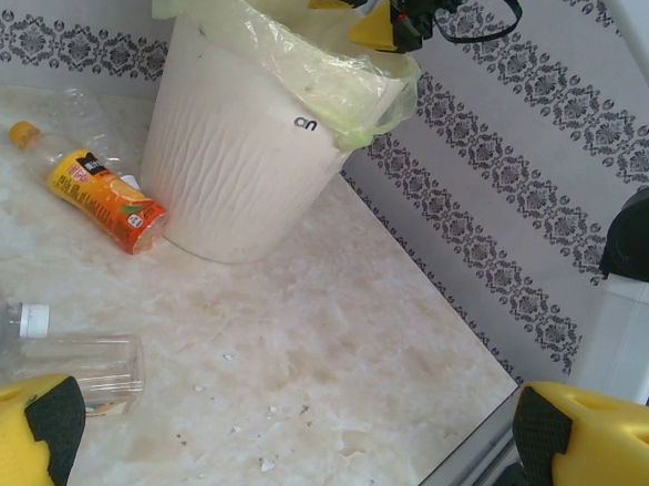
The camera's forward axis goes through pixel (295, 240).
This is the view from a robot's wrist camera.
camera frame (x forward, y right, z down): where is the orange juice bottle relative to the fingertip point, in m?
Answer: 0.379, -0.176, -0.057
